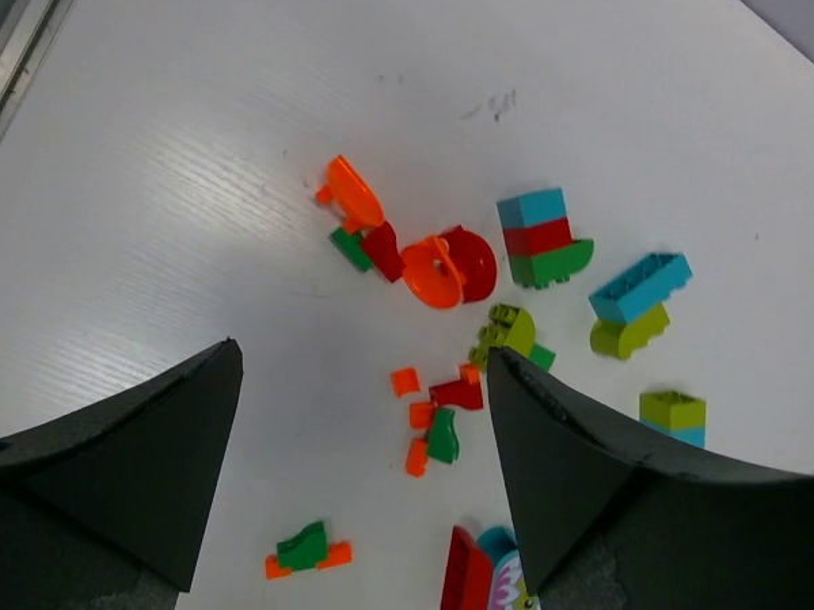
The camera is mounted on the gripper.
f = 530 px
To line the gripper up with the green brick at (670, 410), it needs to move 21.1 centimetres to the right.
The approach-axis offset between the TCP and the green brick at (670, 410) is 9.4 centimetres.
